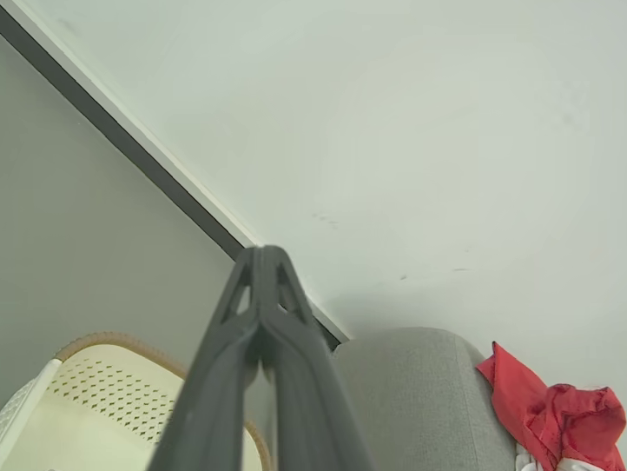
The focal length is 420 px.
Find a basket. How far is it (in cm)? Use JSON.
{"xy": [57, 464], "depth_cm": 45.9}
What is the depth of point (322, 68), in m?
0.56
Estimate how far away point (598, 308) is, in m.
0.73
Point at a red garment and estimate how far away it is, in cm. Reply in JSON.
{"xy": [563, 421], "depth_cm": 52.3}
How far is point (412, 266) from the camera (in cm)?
74.0
